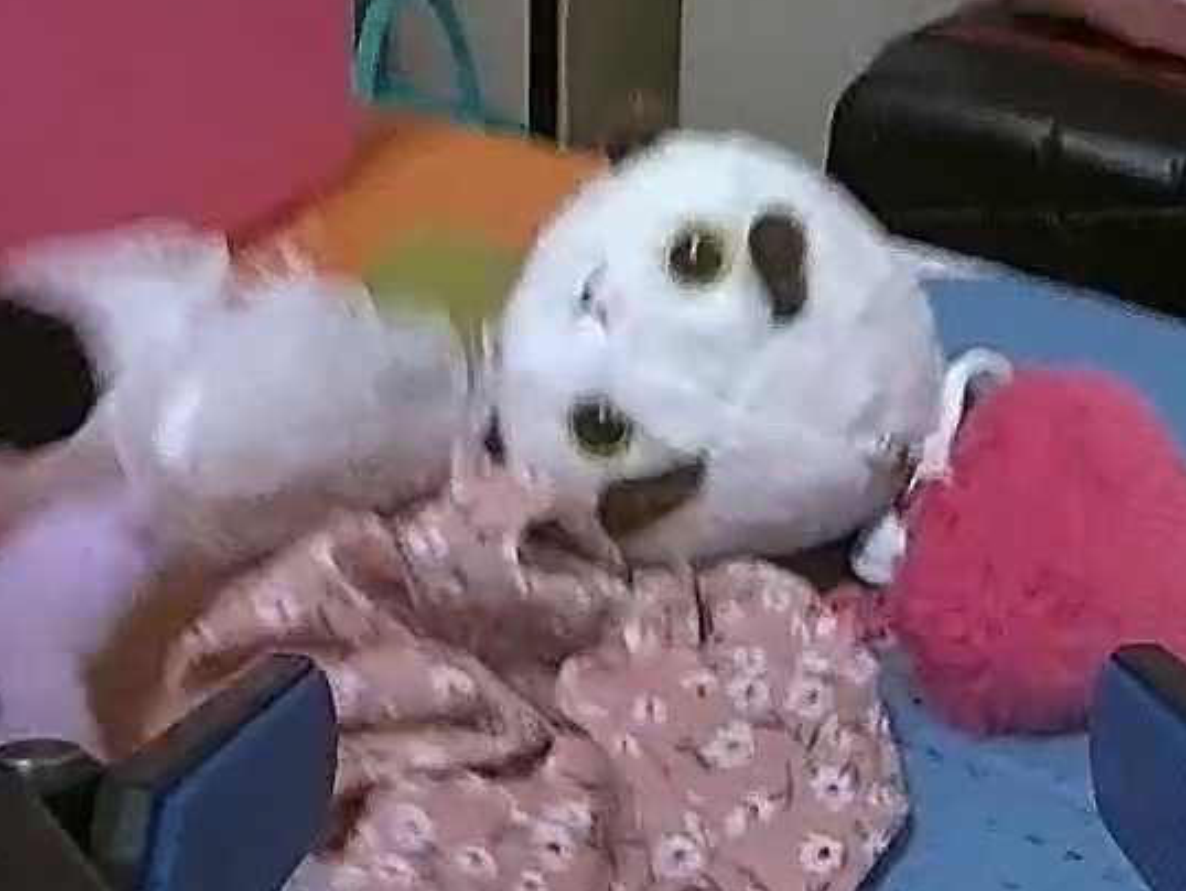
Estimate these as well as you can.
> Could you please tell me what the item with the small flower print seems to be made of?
Soft fabric
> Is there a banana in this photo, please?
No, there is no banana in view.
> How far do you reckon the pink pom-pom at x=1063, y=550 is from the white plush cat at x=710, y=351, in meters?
0.065 m
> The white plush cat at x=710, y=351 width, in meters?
0.077 m
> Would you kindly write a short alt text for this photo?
White plush toy among colorful soft items
